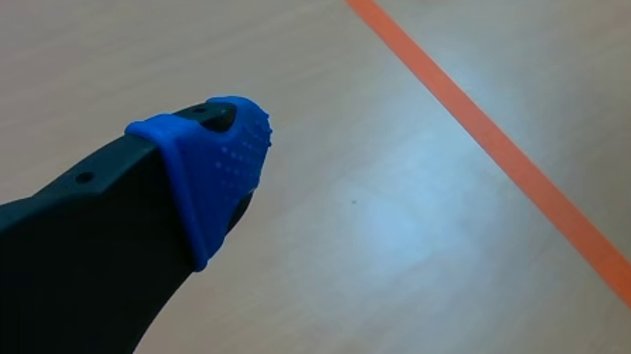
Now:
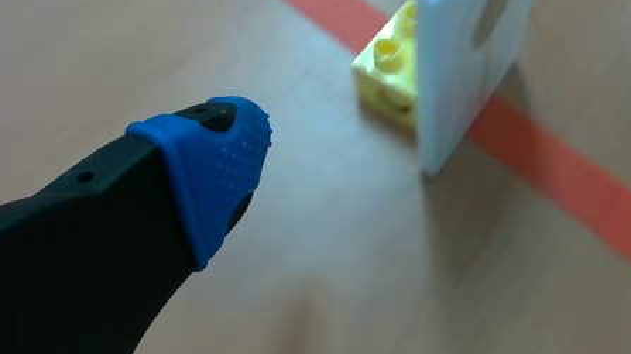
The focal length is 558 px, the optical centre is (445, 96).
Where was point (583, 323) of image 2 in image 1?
[576, 299]
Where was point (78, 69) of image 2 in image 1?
[355, 126]
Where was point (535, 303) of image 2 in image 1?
[554, 284]
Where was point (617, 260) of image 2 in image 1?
[601, 275]
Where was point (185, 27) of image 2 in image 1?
[406, 115]
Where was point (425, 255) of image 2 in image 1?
[505, 249]
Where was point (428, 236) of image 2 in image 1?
[508, 240]
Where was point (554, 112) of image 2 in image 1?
[585, 196]
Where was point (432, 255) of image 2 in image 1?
[508, 250]
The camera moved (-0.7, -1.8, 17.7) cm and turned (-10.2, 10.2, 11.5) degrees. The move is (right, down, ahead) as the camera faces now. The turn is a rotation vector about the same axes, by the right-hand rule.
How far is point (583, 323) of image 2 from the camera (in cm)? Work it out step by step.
In image 1: (576, 299)
Lens distortion: small
With the camera's turn undone = (576, 299) rotated by (10.2, -10.2, -11.5) degrees = (497, 170)
Disparity in y = 170 − 323 = -153 px
Pixels from centre = 170 − 96 = 74 px
Depth = (focal length × move down − pixels from centre × move ahead) / disparity = (558 × (-1.8) − 74 × 17.7) / (-153) = (-1004.4 − 1309.8) / (-153) = -2314.2 / (-153) = 15.1 cm
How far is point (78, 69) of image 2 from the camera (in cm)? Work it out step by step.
In image 1: (355, 126)
Lens distortion: small
With the camera's turn undone = (355, 126) rotated by (10.2, -10.2, -11.5) degrees = (247, 54)
Disparity in x = 247 − 78 = 169 px
Pixels from centre = 247 − 445 = -198 px
Depth = (focal length × move right − pixels from centre × move ahead) / disparity = (558 × (-0.7) − (-198) × 17.7) / 169 = (-390.6 − (-3504.6)) / 169 = 3114 / 169 = 18.4 cm
